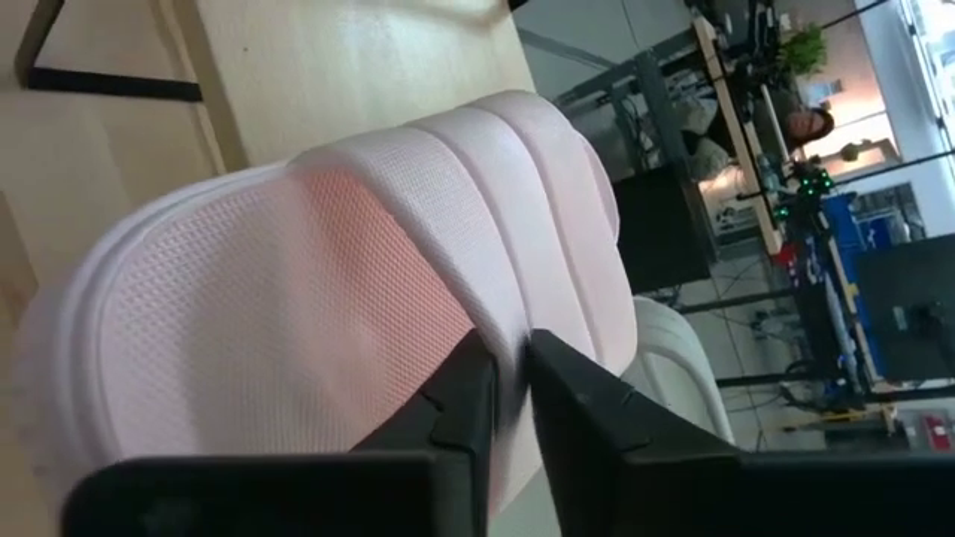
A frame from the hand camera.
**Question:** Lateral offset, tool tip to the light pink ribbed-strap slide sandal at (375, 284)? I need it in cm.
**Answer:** left 3.5

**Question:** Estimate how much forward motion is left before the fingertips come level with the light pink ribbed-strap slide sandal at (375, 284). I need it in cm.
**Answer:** 1.2

